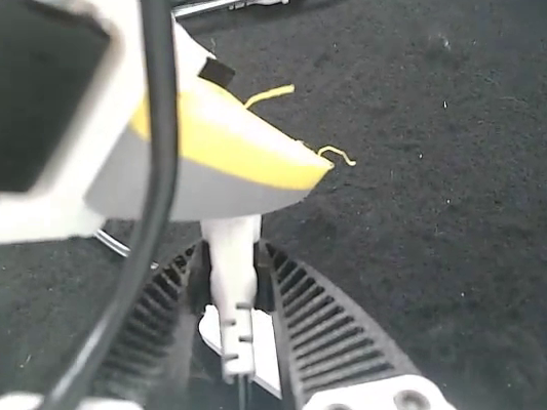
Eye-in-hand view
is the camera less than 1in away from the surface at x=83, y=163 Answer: No.
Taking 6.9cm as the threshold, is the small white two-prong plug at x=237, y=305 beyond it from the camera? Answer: Yes.
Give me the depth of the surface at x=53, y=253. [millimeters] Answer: 206mm.
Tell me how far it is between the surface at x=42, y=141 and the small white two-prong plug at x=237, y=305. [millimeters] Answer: 66mm.
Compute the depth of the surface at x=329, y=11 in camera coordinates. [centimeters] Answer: 29.6cm.
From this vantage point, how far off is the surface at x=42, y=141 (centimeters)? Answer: 6.8cm.
